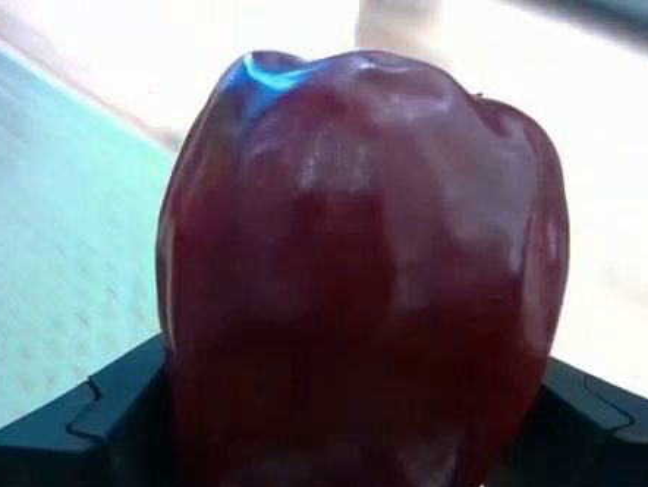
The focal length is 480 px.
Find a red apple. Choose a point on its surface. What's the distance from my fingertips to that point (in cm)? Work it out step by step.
Where the fingertips would meet: at (332, 342), depth ≈ 10.9 cm
Red apple: at (365, 220), depth ≈ 6.0 cm
Forward = object depth - fingertip depth = 6.0 - 10.9 = -4.9 cm
Right of the fingertips ≈ 0.0 cm
Down from the fingertips ≈ -2.4 cm
Distance = √(forward² + right² + down²) = √((-4.9)² + 0.0² + (-2.4)²) = 5.5 cm
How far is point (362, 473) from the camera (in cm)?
6.8
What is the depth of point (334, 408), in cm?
6.6
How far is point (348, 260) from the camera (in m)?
0.061
